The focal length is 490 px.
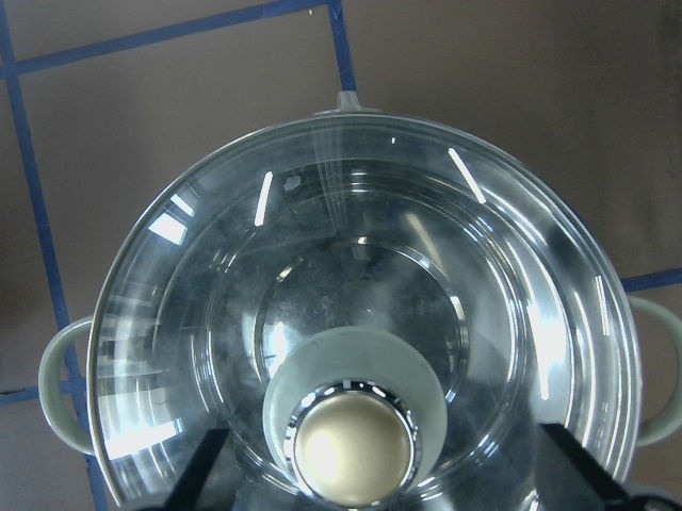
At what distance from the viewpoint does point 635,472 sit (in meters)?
0.34

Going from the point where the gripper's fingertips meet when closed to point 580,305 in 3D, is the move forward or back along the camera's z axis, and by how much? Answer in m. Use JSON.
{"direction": "forward", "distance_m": 0.056}

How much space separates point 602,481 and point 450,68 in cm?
28.8

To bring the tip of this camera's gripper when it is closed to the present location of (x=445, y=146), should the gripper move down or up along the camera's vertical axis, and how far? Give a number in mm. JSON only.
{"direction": "up", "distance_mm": 106}

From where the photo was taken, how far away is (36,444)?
368mm

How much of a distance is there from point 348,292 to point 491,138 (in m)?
0.15

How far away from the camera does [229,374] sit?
28.9cm

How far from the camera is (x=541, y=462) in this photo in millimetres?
141

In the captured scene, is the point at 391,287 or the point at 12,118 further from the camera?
the point at 12,118

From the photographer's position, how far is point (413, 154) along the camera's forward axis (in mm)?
219

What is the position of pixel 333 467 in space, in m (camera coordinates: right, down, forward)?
(-0.005, 0.068, 0.155)

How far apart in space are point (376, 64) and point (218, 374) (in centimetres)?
22.9

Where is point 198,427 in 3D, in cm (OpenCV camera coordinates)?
(-8.0, 9.4, 26.3)

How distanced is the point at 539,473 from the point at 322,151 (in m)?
0.15

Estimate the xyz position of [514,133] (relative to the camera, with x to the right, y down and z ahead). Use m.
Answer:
(0.114, -0.081, 0.337)

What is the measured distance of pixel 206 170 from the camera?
0.709 ft

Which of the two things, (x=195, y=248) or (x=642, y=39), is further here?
(x=642, y=39)

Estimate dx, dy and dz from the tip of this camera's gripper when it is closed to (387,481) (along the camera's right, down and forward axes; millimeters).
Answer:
(2, 12, -5)

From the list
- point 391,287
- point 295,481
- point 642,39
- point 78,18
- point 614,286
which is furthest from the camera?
point 78,18

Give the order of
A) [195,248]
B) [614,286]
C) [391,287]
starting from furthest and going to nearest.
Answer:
[391,287] → [195,248] → [614,286]

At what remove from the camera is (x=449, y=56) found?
33.7 cm

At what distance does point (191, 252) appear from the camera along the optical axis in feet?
0.79

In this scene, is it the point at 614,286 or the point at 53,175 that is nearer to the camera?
the point at 614,286

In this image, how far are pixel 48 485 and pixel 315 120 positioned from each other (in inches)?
13.86

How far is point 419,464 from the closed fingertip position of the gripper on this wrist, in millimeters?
16

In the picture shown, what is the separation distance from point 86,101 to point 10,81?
0.06 metres

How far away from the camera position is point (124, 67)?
35.1 centimetres
